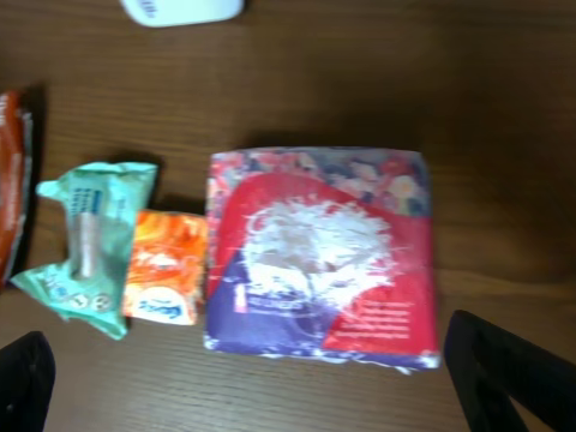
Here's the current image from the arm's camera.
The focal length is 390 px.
Which side of the teal packet seen at [101, 191], right or left as the camera sees it, would you poke so that it slides closer to the purple package? Answer in JSON. Answer: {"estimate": "left"}
From the camera's view, to sweep the purple package away from the gripper, do you sweep to the right? Answer in JSON. Answer: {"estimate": "yes"}
If the photo is revealed on screen with an upward wipe, which of the purple package or the teal packet seen at [101, 191] shows up first? Answer in JSON. Answer: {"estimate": "the purple package"}
Which edge of the teal packet seen at [101, 191], right or left as the camera sees it, should a person grab to hold it at the end farthest from the gripper? Answer in JSON. Answer: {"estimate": "left"}
